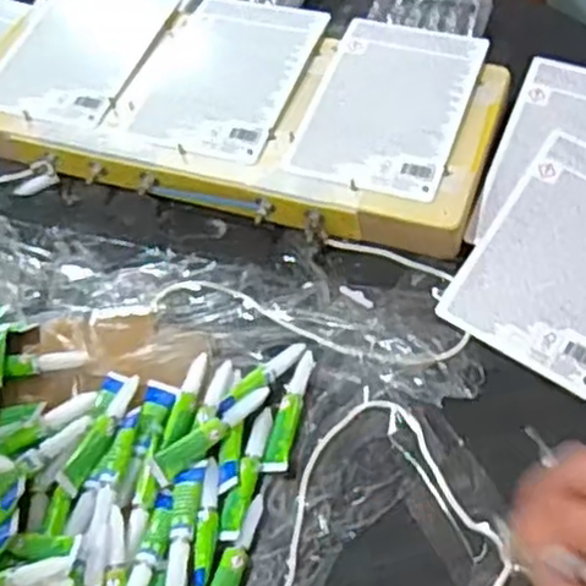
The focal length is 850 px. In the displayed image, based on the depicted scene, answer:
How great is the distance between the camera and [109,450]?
526 millimetres

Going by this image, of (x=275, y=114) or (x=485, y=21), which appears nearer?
(x=275, y=114)

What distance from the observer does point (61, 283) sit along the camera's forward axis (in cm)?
62.8

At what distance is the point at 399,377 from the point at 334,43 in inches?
11.25

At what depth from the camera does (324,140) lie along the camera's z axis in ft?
2.04

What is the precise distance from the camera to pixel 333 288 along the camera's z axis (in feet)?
1.95

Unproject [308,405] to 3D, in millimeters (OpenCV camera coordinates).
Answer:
(11, 71, 545)

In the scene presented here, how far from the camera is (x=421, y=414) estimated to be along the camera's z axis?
1.752ft

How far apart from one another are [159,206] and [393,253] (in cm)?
18.8

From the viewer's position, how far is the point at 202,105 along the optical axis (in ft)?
2.15

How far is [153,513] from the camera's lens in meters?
0.51

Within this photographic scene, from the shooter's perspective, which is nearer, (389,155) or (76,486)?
(76,486)

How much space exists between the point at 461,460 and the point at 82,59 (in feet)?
1.45

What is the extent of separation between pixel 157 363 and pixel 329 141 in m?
0.20

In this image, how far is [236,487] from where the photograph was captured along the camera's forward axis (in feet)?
1.68

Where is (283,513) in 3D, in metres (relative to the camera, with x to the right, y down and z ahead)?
(-0.005, 0.129, 0.511)

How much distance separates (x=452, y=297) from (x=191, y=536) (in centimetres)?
22.5

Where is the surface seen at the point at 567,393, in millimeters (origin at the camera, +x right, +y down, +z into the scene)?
(174, 63, 528)

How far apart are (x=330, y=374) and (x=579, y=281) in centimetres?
17.7

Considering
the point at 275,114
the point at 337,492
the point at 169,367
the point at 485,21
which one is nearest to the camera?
the point at 337,492

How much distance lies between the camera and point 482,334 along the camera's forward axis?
1.821 feet

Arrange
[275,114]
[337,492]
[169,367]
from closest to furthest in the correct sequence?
[337,492] → [169,367] → [275,114]

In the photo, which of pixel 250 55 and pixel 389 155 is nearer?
pixel 389 155
